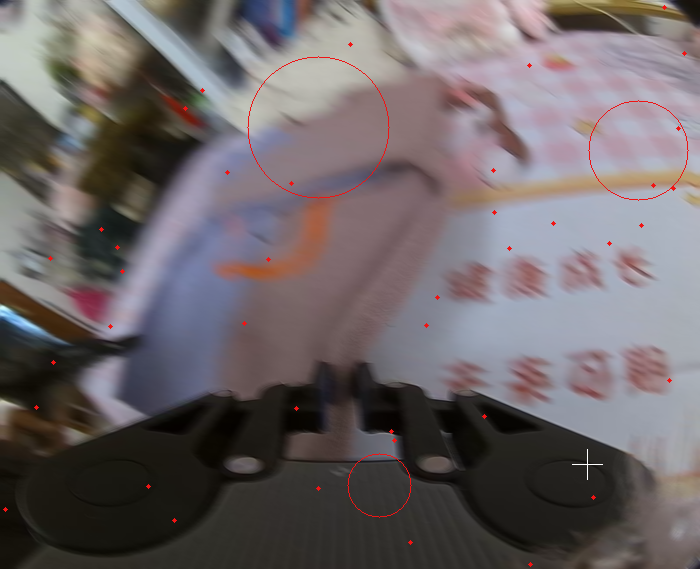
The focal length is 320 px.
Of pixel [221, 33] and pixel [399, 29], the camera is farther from pixel [221, 33].
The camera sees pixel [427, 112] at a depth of 28.9 cm.
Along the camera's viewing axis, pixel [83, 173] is 61.8 cm out.
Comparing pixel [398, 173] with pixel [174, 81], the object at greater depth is pixel [174, 81].
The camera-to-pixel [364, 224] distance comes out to 26.4 cm.
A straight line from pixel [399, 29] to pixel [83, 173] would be 79.9 cm long.
